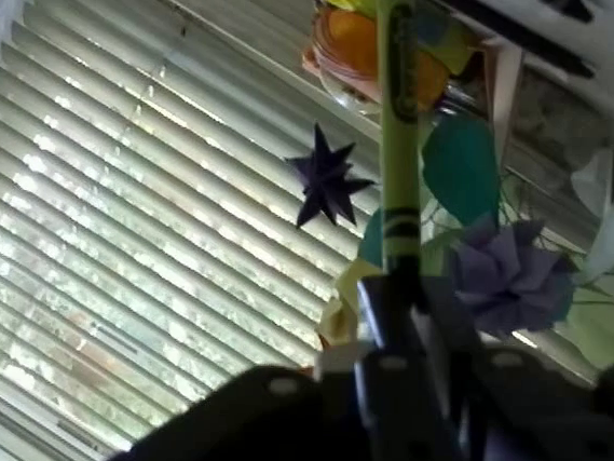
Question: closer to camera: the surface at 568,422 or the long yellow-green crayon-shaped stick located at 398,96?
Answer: surface at 568,422

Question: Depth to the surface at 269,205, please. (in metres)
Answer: 0.649

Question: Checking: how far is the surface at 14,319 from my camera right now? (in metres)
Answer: 0.691

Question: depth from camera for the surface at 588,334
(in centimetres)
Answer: 44.2

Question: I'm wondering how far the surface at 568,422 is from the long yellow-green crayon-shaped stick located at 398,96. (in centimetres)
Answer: 9.0

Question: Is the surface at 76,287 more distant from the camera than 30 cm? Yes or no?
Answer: yes

